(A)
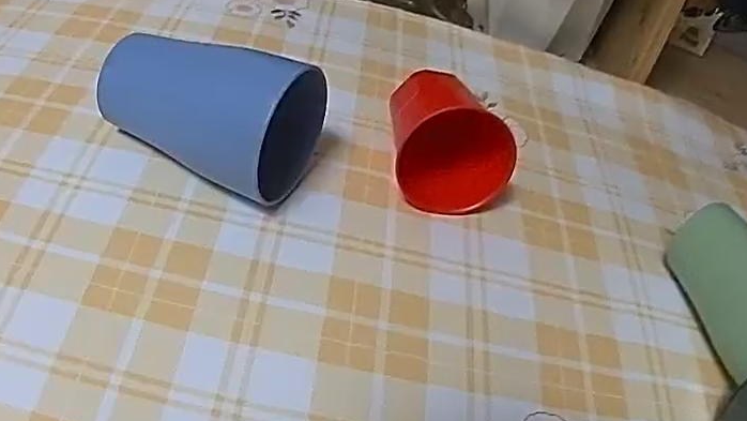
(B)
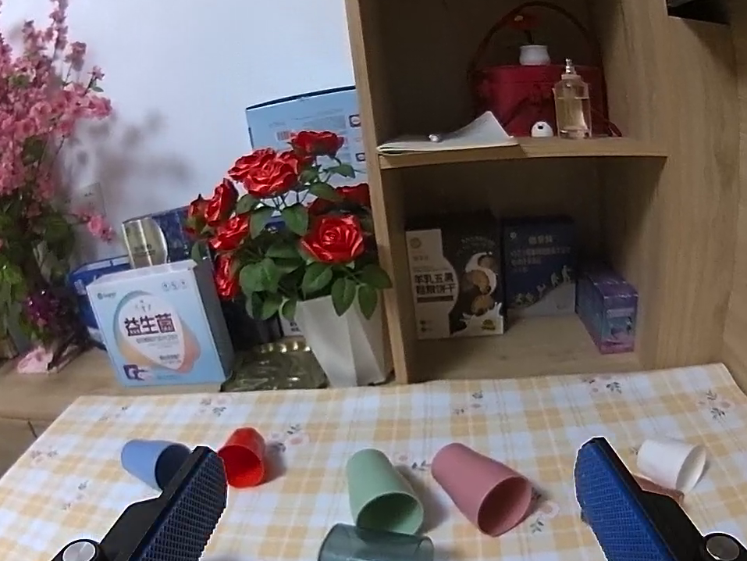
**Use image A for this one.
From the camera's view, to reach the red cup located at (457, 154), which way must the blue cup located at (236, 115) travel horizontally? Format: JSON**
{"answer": "right"}

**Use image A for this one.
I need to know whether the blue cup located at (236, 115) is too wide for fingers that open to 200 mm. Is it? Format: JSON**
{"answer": false}

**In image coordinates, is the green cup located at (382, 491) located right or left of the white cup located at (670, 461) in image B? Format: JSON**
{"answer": "left"}

